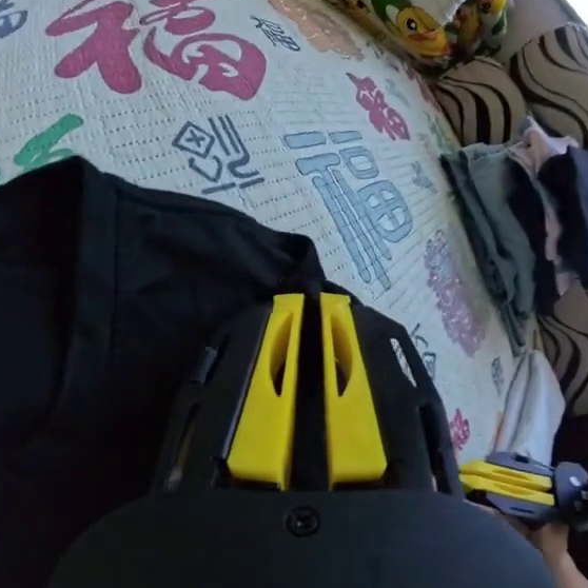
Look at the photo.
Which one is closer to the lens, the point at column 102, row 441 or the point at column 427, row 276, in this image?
In the comparison between the point at column 102, row 441 and the point at column 427, row 276, the closer to the camera is the point at column 102, row 441.
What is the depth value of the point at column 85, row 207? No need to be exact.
From the viewpoint of this photo, the point at column 85, row 207 is 0.15m away.
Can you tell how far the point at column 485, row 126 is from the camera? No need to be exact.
From the lens, the point at column 485, row 126 is about 0.72m away.
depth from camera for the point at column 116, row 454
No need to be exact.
The distance between the camera and the point at column 116, row 454 comes out to 0.15m.
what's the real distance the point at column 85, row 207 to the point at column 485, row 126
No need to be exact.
The segment joining the point at column 85, row 207 and the point at column 485, row 126 has a length of 1.04m.
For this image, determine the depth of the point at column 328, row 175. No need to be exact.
The photo places the point at column 328, row 175 at a depth of 0.35m.
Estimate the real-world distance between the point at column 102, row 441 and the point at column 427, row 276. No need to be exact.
A string stretched from the point at column 102, row 441 to the point at column 427, row 276 would measure 0.44m.
